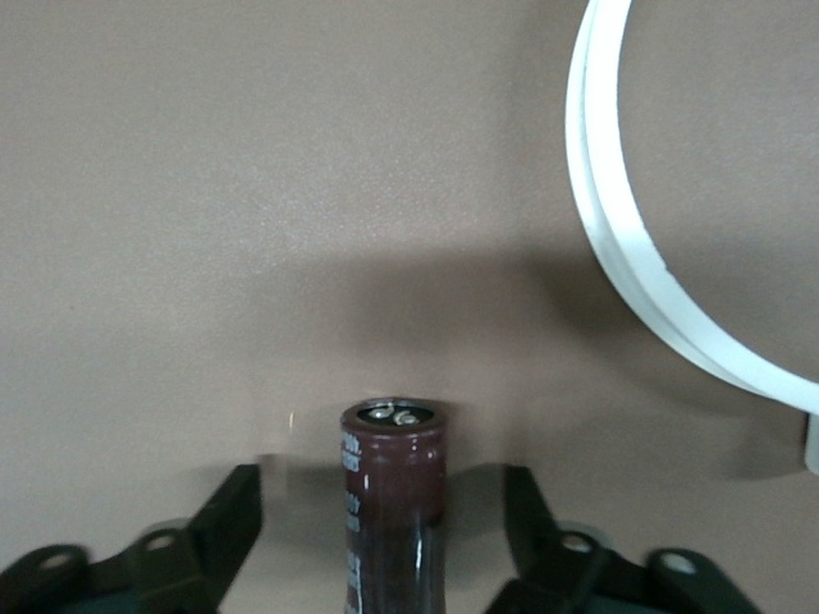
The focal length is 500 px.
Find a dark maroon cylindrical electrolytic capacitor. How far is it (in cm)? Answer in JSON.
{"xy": [393, 448], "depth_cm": 12.8}
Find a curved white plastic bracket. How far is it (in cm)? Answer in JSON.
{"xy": [632, 262], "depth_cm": 11.8}
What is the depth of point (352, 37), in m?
0.14
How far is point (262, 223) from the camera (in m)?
0.15
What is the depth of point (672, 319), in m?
0.12
